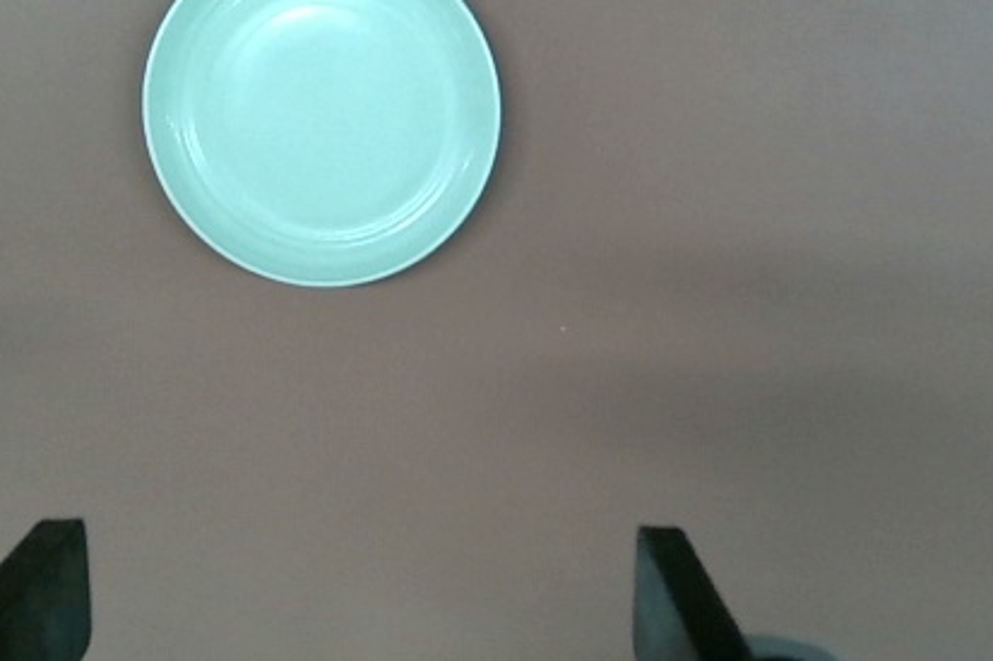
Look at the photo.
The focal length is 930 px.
In the image, to point at the blue plate located at (x=320, y=94), up or down for the end effector?

Up.

is the blue plate located at (x=320, y=94) on the gripper's right side
True or false?

False.

